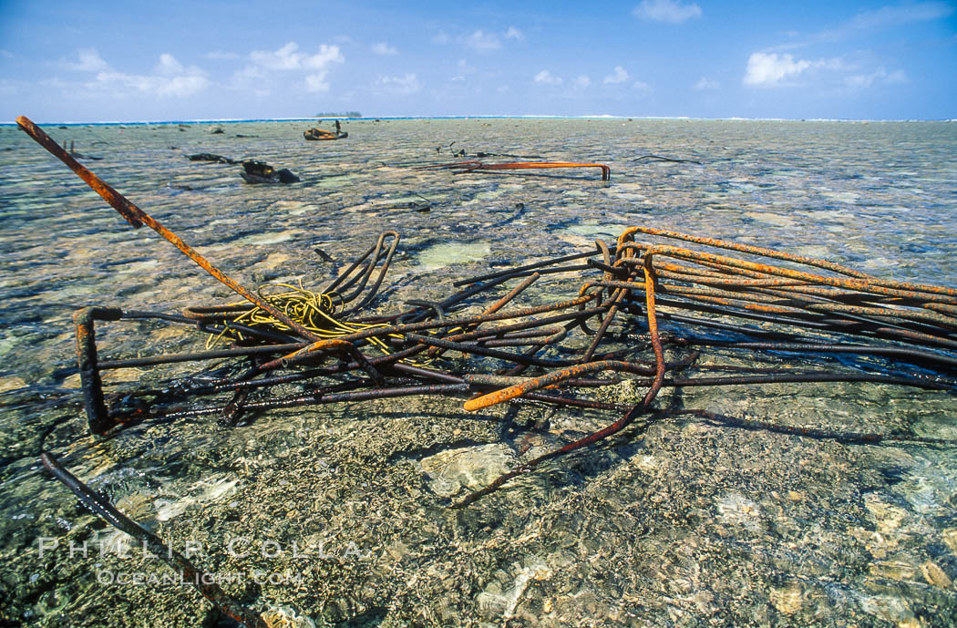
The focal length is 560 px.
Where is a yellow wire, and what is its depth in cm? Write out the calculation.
Location: (300, 312)
Edges: (210, 335), (399, 335)
Size in the image = 399 − 210 = 189 px
Real size ≈ 64.4 cm
Depth = focal length × real size ÷ size in the image = 560 × 64.4 ÷ 189 = 190.8 cm
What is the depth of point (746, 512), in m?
1.310
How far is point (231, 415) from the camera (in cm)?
155.7
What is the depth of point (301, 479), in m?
1.385
